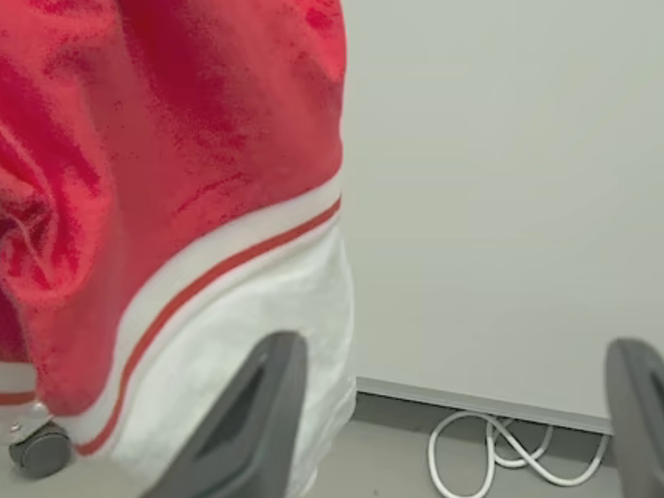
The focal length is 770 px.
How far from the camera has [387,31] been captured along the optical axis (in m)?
0.70

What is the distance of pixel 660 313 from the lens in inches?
26.99

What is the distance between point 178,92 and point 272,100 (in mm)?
23

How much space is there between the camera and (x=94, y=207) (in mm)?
159

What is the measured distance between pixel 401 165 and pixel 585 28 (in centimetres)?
21.4

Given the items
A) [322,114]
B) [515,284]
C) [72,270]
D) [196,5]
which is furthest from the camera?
[515,284]

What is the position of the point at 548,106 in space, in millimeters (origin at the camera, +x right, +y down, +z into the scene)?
(189, -125, 660)

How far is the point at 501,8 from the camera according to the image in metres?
0.65

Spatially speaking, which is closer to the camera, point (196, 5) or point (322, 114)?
point (196, 5)

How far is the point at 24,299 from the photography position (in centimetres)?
15.0

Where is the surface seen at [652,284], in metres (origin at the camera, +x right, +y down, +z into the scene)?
(0.299, 0.031, 0.678)

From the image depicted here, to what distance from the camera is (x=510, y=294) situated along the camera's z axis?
0.75 meters

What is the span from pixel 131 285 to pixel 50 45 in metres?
0.05

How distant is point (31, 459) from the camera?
889mm

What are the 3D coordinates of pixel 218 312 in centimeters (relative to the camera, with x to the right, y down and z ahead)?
(-2.8, 1.6, 19.6)

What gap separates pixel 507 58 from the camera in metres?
0.66

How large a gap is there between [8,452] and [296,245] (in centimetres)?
80.0

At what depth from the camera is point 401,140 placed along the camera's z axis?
737 mm

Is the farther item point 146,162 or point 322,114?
point 322,114

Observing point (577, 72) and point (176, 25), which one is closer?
point (176, 25)

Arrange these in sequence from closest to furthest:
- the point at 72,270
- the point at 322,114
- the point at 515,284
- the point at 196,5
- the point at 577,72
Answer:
the point at 72,270 < the point at 196,5 < the point at 322,114 < the point at 577,72 < the point at 515,284

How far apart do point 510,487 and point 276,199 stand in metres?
0.67

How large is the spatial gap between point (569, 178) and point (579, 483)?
1.108 feet
